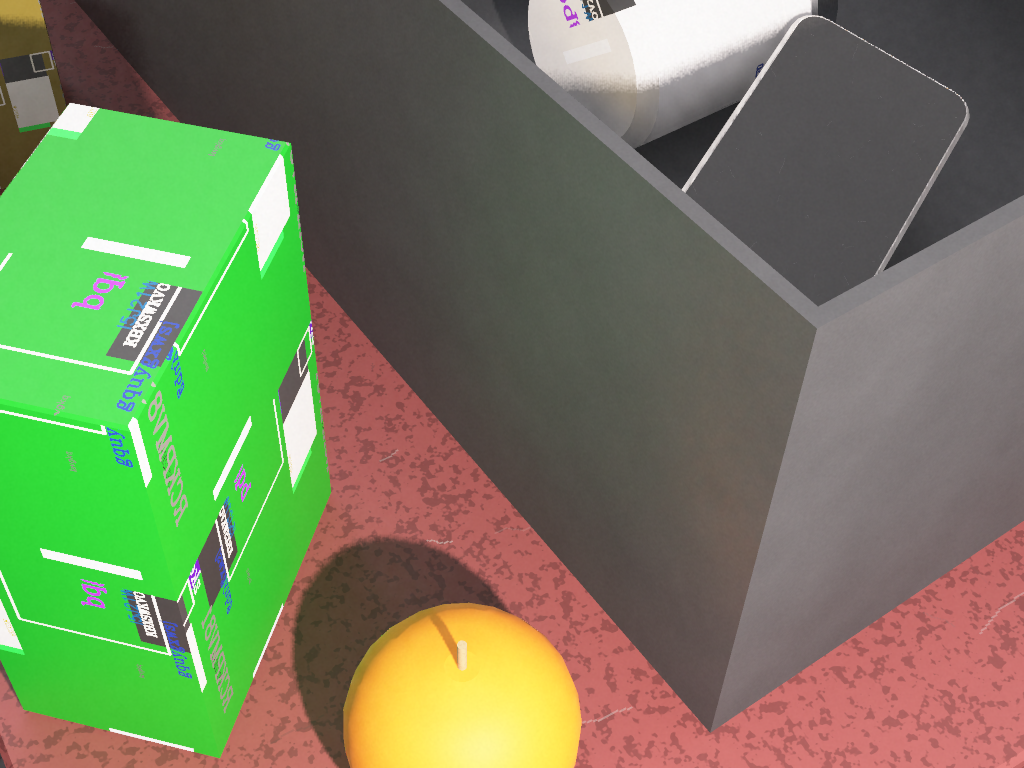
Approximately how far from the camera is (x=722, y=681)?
0.396 meters

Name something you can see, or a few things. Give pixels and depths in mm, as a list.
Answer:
- box (152,422): 310 mm

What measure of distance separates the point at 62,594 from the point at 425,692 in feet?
0.309

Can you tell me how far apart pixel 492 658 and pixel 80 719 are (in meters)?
0.130

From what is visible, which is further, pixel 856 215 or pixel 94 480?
pixel 856 215

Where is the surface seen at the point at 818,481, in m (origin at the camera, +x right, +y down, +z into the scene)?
(0.073, 0.023, 0.343)

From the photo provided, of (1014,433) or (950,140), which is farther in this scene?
(950,140)

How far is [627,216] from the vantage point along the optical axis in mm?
333

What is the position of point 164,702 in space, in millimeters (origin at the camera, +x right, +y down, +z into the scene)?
(-94, 87, 390)

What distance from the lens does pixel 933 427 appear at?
0.366 metres

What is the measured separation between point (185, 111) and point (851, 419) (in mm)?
352

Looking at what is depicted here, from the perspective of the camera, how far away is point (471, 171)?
0.391 m

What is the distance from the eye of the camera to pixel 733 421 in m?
0.333

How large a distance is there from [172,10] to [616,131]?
0.176 meters

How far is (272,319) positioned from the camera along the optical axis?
1.233 feet

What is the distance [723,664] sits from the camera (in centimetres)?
39.1

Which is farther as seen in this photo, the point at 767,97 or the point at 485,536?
the point at 767,97

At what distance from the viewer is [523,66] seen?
0.347 meters
